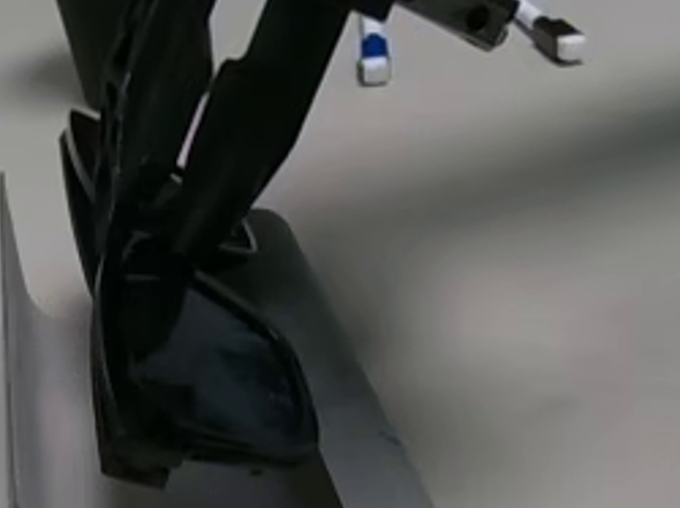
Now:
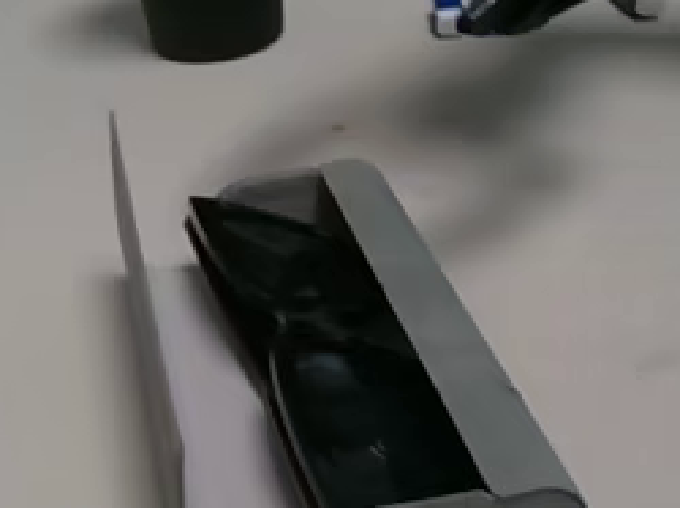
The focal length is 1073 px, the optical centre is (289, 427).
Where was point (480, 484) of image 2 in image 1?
out of view
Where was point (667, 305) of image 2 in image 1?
[565, 351]
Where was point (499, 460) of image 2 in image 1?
out of view
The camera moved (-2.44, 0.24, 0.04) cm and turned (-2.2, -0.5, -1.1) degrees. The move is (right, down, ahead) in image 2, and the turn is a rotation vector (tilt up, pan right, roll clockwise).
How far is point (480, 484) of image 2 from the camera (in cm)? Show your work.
Match in image 1: out of view, so can't triangulate
Depth ≈ 21.0 cm
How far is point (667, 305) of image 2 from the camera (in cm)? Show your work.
Match in image 1: (565, 351)
Lens distortion: small
Without the rotation = (565, 351) rotated by (2.2, 0.5, 1.1) degrees = (578, 315)
Parallax in x = 578 − 667 = -89 px
Pixels from centre = 578 − 289 = 289 px
Depth = (focal length × move right − pixels from centre × move ahead) / parallax = (1073 × (-2.44) − 289 × 0.04) / (-89) = (-2618.12 − 11.56) / (-89) = -2629.68 / (-89) = 29.5 cm
